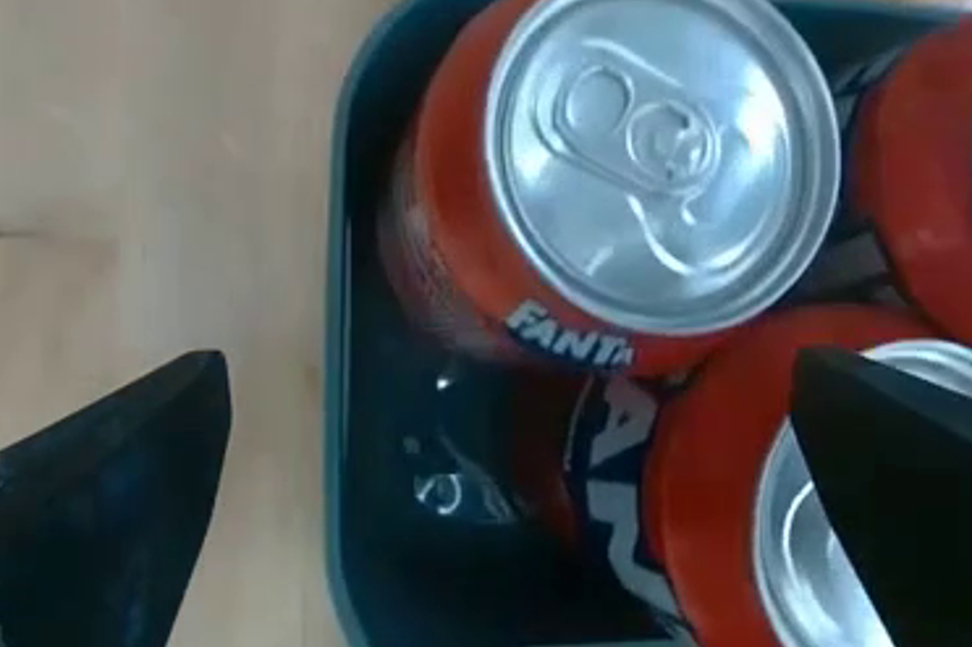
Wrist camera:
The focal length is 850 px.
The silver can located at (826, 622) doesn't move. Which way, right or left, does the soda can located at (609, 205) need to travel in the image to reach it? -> Right.
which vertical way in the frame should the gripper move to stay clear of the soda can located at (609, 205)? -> Down.
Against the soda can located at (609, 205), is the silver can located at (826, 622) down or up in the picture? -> Down.
